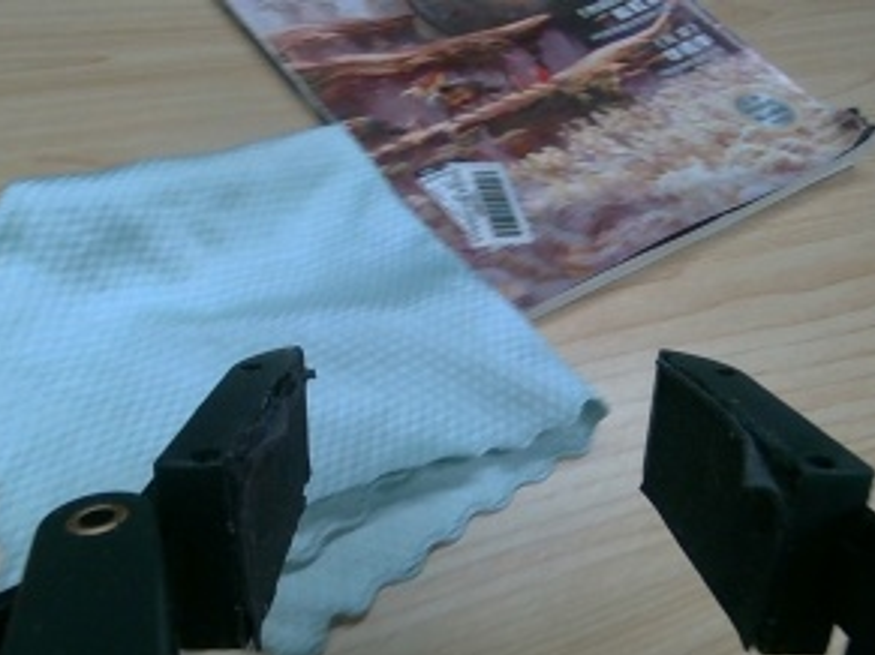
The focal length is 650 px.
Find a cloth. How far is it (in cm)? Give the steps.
Location: (154, 268)
Edge pixels: (0, 545), (420, 224)
Span in the image = √((420 - 0)² + (545 - 224)²) = 529 px
Physical span ≈ 13.8 cm
Depth = focal length × physical span / span in the image = 650 × 13.8 / 529 = 17.0 cm
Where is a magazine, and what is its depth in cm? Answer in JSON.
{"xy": [581, 127], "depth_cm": 24.4}
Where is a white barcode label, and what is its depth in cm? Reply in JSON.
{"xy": [470, 187], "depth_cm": 21.8}
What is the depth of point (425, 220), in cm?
20.8
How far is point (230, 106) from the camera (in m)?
0.233
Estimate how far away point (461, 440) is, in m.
0.162
